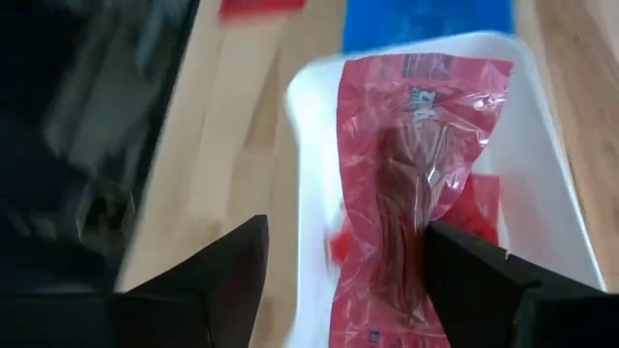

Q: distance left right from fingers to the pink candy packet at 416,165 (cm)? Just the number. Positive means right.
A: 2.2
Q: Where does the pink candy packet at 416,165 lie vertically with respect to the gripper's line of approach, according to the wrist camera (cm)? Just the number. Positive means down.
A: -2.3
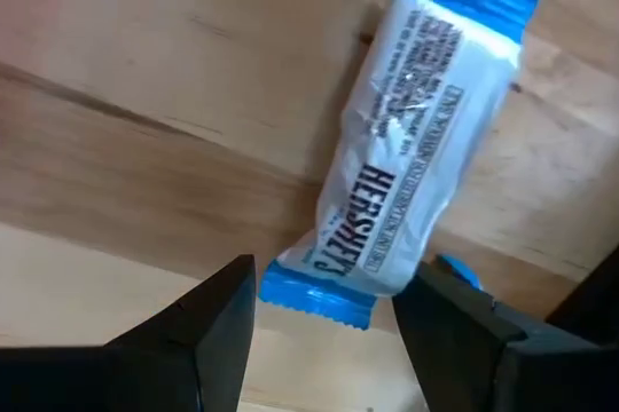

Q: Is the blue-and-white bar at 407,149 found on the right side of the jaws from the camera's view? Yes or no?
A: Yes.
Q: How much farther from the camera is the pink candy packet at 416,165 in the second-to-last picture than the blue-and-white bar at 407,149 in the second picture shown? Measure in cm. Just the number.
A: 2.4
